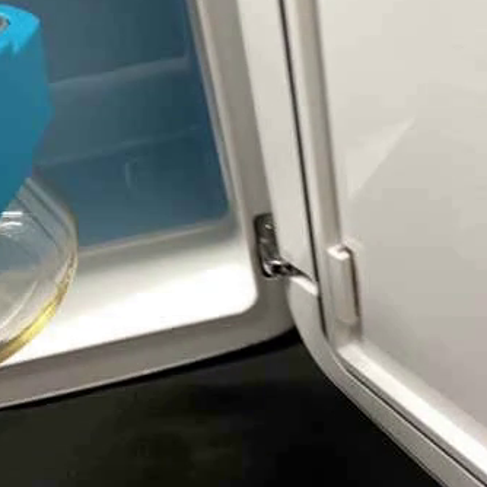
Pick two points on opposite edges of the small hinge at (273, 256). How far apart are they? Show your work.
True size ≈ 2.7 cm
Edges: (255, 220), (284, 276)
Apparent size = √((284 - 255)² + (276 - 220)²) = 63 px
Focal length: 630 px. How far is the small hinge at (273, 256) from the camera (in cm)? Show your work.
Distance = focal length · true size / apparent size = 630 · 2.7 / 63 = 27.0 cm
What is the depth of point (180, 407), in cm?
29.4
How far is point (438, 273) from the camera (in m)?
0.20
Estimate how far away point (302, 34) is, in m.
0.20
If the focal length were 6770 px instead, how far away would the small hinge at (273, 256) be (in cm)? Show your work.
Distance = focal length · true size / apparent size = 6770 · 2.7 / 63 = 290.1 cm
